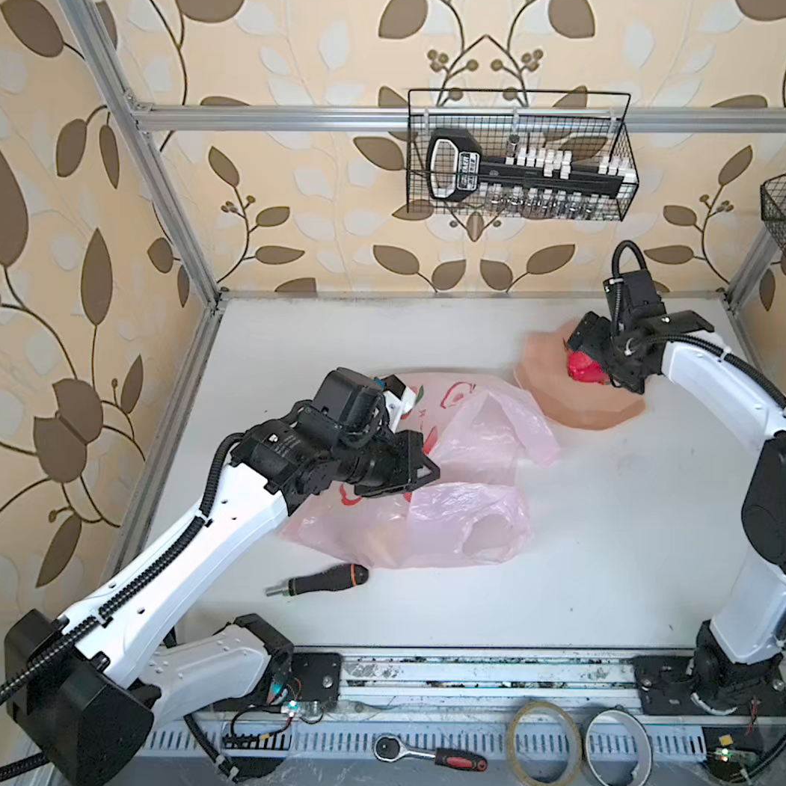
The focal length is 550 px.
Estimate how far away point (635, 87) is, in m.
0.907
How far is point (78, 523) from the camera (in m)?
0.839
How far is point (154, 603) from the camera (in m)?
0.423
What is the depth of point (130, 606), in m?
0.421
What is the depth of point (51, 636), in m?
0.399
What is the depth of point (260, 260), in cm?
119.8
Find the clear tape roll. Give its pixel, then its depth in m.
(573, 733), 0.684 m
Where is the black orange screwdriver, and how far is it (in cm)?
(338, 577), 82.0 cm
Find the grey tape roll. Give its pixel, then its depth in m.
(644, 741), 0.717 m
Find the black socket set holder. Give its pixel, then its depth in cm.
(458, 168), 85.5 cm
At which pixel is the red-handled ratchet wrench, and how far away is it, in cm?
(387, 748), 69.4 cm
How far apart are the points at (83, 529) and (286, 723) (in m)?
0.423
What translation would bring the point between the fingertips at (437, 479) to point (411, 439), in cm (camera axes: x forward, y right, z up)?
-8.2, -3.1, 6.6
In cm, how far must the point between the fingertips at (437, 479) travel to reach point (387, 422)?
13.7
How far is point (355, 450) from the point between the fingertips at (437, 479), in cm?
16.2
